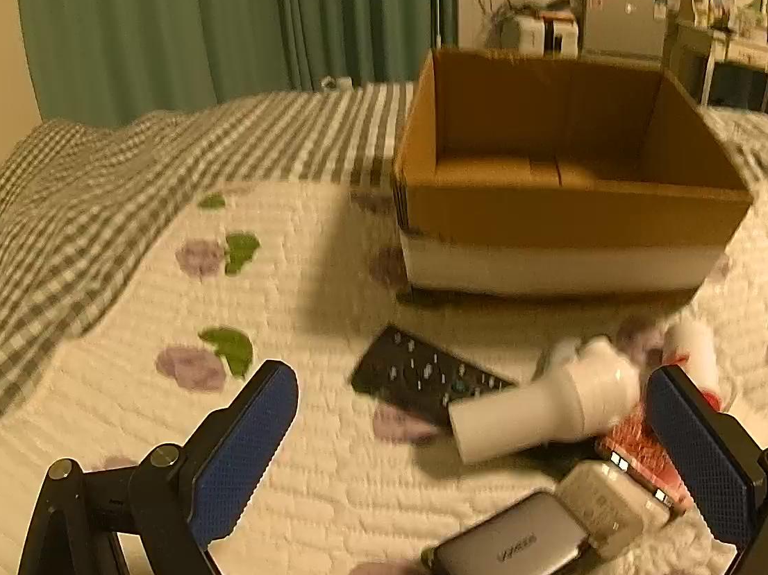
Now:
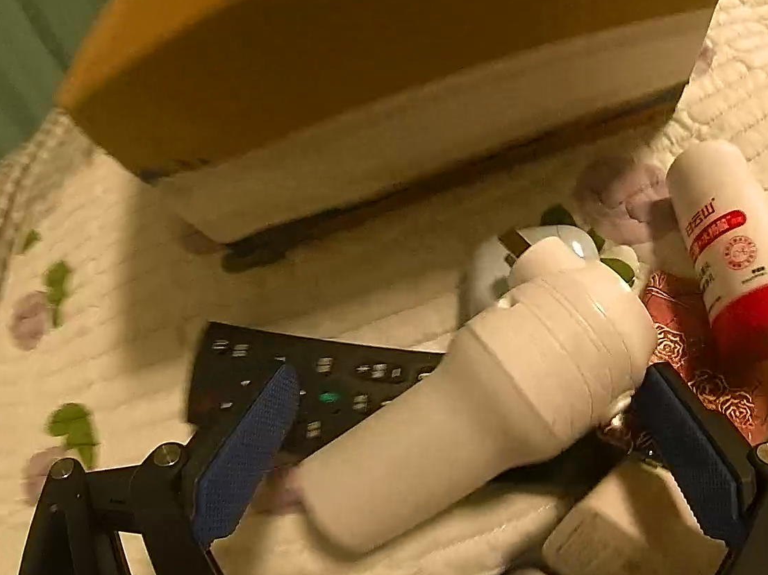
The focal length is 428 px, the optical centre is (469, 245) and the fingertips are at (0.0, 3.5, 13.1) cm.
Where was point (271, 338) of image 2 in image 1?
[425, 347]
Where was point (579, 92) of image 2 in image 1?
[636, 277]
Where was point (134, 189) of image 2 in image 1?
[332, 217]
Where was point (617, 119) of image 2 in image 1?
[652, 296]
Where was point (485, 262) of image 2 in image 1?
[560, 349]
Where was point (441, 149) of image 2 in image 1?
[558, 285]
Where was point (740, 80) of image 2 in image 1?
[740, 290]
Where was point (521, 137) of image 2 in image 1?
[598, 291]
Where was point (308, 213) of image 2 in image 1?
[475, 291]
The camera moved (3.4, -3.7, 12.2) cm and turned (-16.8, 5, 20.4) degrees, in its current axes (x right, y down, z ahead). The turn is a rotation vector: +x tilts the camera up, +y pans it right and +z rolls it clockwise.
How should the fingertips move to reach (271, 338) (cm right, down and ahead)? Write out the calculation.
In image 1: (425, 347)
Lens distortion: too large to triangulate
Estimated depth ≈ 13.8 cm
Right of the camera ≈ -7.1 cm
Down from the camera ≈ 3.3 cm
From the fingertips = (right, down, depth) − fingertips = (-7.1, 3.3, 13.8) − (0.0, 3.5, 13.1) = (-7.1, -0.2, 0.7) cm
Would the fingertips close on that exact spot? no
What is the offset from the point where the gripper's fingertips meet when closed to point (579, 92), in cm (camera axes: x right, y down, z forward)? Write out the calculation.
In image 1: (636, 277)
Lens distortion: small
Corrected for the turn = (636, 277) rotated by (16.8, -5, -20.4) degrees = (579, 98)
Shift in y = 98 − 92 = 6 px, too small to triangulate
Estimated depth ≈ 14.1 cm
Right of the camera ≈ 3.9 cm
Down from the camera ≈ -5.4 cm
From the fingertips = (right, down, depth) − fingertips = (3.9, -5.4, 14.1) − (0.0, 3.5, 13.1) = (3.9, -8.9, 1.0) cm
Would the fingertips close on that exact spot? no
